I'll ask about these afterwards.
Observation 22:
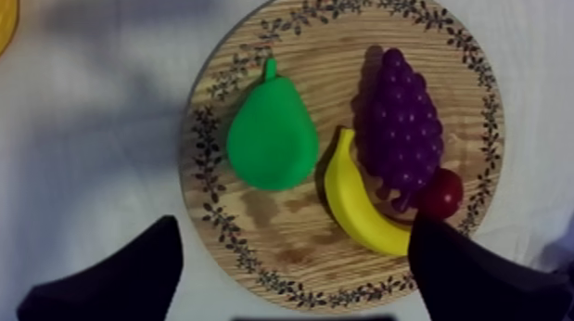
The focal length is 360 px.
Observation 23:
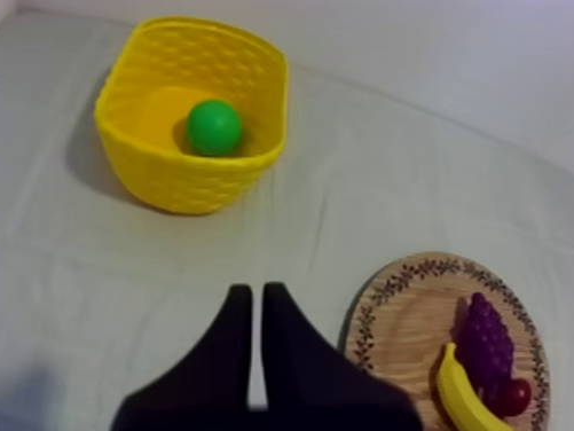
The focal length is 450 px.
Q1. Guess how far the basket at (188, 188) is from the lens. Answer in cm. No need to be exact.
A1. 45

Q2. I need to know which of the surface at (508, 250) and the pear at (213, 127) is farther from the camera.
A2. surface at (508, 250)

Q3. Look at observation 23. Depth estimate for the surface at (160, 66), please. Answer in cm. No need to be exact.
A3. 53

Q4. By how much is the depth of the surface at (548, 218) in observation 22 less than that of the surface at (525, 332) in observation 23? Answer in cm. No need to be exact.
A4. 13

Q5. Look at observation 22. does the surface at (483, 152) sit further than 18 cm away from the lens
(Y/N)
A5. Y

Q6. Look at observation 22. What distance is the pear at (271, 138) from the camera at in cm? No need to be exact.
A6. 26

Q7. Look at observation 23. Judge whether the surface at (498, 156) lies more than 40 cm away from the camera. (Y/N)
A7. Y

